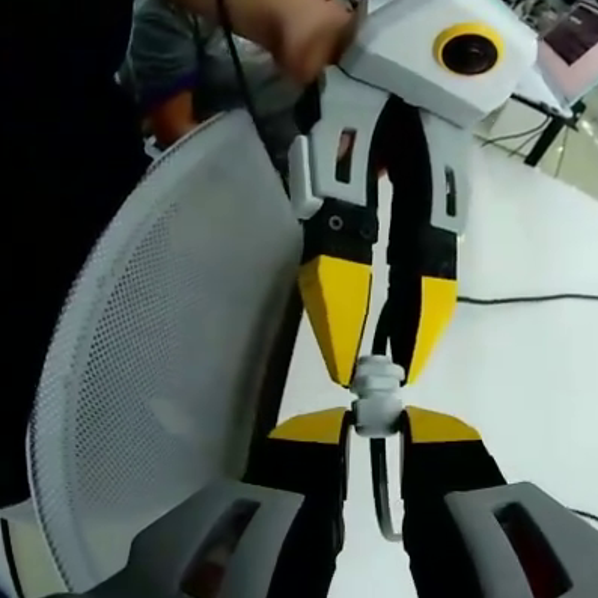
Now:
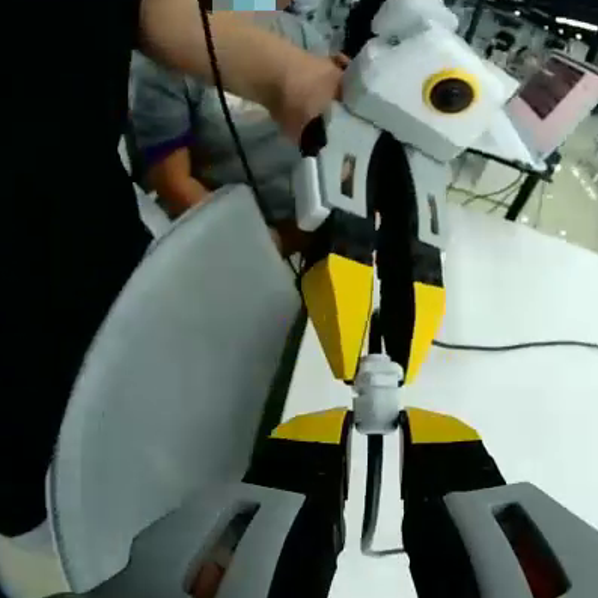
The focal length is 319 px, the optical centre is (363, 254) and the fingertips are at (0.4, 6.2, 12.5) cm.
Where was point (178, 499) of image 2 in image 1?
[177, 494]
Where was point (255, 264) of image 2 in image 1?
[256, 204]
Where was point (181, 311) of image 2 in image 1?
[170, 260]
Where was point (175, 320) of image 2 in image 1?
[165, 274]
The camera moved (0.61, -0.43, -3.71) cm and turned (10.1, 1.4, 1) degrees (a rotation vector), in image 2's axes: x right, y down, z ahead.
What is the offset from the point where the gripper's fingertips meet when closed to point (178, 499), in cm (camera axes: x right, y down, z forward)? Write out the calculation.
Same point in image 1: (177, 494)
Lens distortion: too large to triangulate
Estimated depth ≈ 19.4 cm
Right of the camera ≈ -17.4 cm
Down from the camera ≈ 23.0 cm
From the fingertips = (right, down, depth) - fingertips = (-17.4, 23.0, 19.4) - (0.4, 6.2, 12.5) = (-17.8, 16.8, 6.9) cm
Between the fingers? no
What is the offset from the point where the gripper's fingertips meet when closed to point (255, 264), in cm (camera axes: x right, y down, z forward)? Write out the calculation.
Same point in image 1: (256, 204)
Lens distortion: small
Without the rotation = (256, 204) rotated by (-10.1, -1.4, -1) degrees = (248, 262)
Shift in x = 248 - 255 = -7 px, too small to triangulate
Estimated depth ≈ 34.5 cm
Right of the camera ≈ -12.2 cm
Down from the camera ≈ 1.1 cm
From the fingertips = (right, down, depth) - fingertips = (-12.2, 1.1, 34.5) - (0.4, 6.2, 12.5) = (-12.6, -5.1, 22.0) cm
Between the fingers? no
